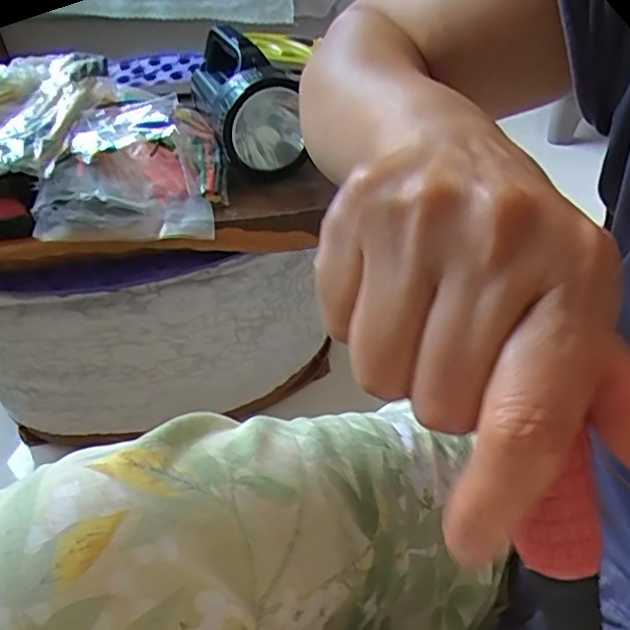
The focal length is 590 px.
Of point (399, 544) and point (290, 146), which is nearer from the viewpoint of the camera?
point (399, 544)

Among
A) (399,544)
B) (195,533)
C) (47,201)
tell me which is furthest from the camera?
(47,201)

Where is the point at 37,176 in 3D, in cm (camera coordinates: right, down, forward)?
(-25.8, -12.9, 54.9)

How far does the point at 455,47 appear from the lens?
0.283 metres

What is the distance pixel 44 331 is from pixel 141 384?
0.120m

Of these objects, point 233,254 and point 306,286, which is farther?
point 306,286

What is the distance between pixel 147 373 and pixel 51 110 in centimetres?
29.7

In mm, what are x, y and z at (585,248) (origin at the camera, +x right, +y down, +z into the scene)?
(58, -14, 127)

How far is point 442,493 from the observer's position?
316 millimetres

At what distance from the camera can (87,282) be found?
22.56 inches

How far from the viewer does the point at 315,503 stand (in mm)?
250

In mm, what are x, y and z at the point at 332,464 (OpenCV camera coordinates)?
(8, 69, 271)

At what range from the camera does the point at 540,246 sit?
0.126 meters

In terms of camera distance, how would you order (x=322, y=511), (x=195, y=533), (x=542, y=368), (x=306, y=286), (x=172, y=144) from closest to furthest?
(x=542, y=368) < (x=195, y=533) < (x=322, y=511) < (x=172, y=144) < (x=306, y=286)

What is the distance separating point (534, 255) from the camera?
0.415 ft

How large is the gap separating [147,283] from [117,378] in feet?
0.432

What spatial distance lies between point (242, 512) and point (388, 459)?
0.099 metres

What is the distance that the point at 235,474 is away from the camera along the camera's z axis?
9.25 inches

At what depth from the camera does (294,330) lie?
74.8cm

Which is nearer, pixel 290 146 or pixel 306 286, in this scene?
pixel 290 146

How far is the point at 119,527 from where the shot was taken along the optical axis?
0.648 feet

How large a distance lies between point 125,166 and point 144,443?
466 millimetres

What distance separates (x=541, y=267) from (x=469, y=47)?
19.9 cm
